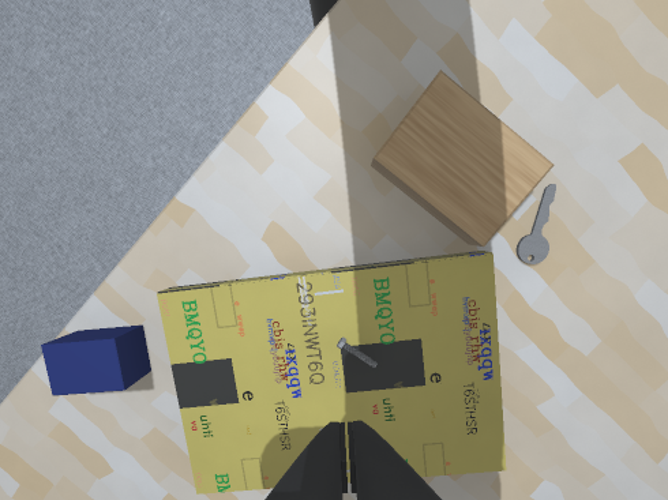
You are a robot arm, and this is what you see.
Prompt: The bolt at (356, 352): how far in front of the fingers, along the direction the hand points in centimeters? Use a full sentence.
Response: The forward distance from the fingertips along the approach axis to the bolt at (356, 352) is 8.4 cm.

Prompt: lateral offset of the block at (460, 162) from the gripper fingers in centimeters? Use a full sentence.
Response: The lateral offset of the block at (460, 162) from the gripper fingertips is 6.1 cm to the right.

Prompt: From the wrist camera view, is the book at (299, 379) on the gripper's left side?
Response: Yes.

